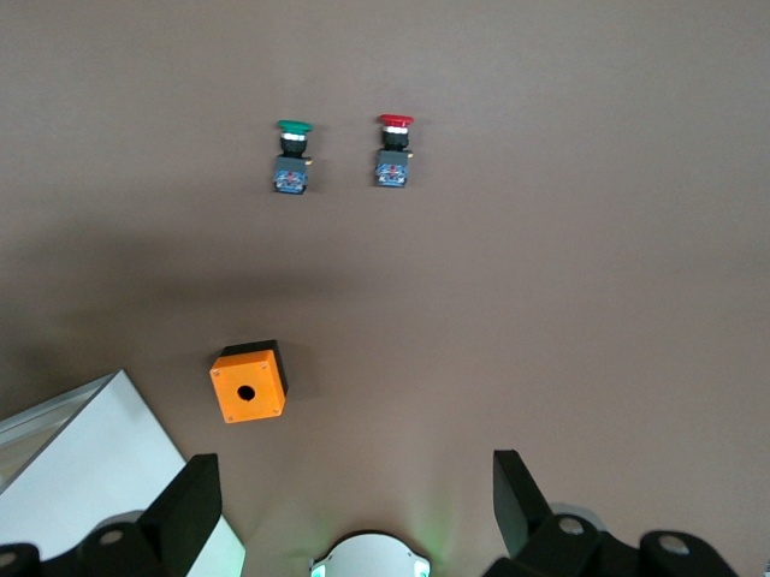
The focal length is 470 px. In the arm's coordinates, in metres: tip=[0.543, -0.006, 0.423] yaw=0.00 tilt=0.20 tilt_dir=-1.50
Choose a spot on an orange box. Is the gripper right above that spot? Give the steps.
Orange box: at (247, 372)
Where the gripper would land: (369, 229)
Error right in the picture ≈ -0.152 m
Error up in the picture ≈ -0.162 m
Picture right, in the arm's axes = (cos(yaw), sin(yaw)) = (cos(0.00), sin(0.00)) = (1.000, 0.000)
Picture up, in the arm's axes = (-sin(yaw), cos(yaw)) = (0.000, 1.000)
Move = error right × picture right + error up × picture up = -0.152 × (1.000, 0.000) + (-0.162) × (0.000, 1.000) = (-0.152, -0.162) m
Goal = tip + move = (0.543, -0.006) + (-0.152, -0.162) = (0.391, -0.168) m
Distance to move = √((-0.152)² + (-0.162)²) = 0.222 m
Lined up (within 0.02 m)? 0.222 ≥ 0.02, so no
